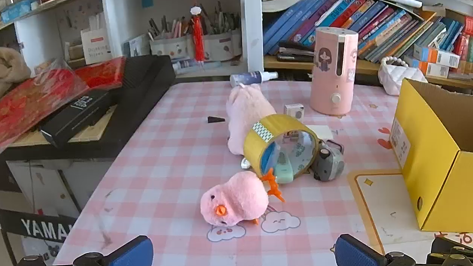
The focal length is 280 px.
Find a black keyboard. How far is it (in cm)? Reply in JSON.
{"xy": [93, 113], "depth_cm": 50.7}
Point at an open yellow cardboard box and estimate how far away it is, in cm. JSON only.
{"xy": [470, 181], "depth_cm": 23.6}
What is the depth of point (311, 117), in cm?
52.3
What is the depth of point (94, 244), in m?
0.296
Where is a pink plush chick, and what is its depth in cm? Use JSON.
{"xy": [235, 199], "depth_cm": 29.4}
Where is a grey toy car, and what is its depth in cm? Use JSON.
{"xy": [328, 160], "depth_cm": 35.4}
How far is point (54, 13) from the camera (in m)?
0.805
